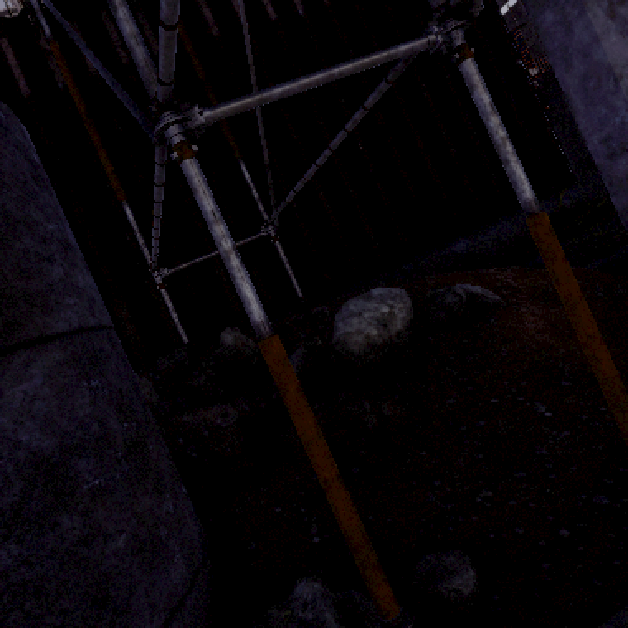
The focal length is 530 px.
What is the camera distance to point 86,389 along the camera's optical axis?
263cm

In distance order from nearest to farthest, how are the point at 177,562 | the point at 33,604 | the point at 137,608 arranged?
the point at 33,604 < the point at 137,608 < the point at 177,562

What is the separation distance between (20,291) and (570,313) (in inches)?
107

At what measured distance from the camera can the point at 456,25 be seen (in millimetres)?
2618

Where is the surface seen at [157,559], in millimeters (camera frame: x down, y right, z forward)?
(1251, -809, 2637)

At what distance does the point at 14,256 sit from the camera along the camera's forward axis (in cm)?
249

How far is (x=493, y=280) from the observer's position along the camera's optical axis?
6911 mm

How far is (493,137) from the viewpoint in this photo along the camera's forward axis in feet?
8.91

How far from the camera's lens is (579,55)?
5.75m

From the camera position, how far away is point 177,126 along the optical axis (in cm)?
219

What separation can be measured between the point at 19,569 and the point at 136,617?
0.63 m

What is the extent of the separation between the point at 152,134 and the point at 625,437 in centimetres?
272

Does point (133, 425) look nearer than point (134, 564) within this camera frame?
No

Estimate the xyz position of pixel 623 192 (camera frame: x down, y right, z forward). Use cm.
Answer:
(-130, 325, 598)

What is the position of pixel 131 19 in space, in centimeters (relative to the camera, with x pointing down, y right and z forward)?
(-126, -79, 218)

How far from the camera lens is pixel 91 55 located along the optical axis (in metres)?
3.13

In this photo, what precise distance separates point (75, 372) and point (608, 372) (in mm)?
2654

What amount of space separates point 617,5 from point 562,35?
510mm

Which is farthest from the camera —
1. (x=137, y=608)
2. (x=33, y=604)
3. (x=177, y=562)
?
(x=177, y=562)

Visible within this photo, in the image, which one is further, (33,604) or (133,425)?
(133,425)

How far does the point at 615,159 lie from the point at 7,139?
5797 mm

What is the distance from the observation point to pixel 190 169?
7.22ft
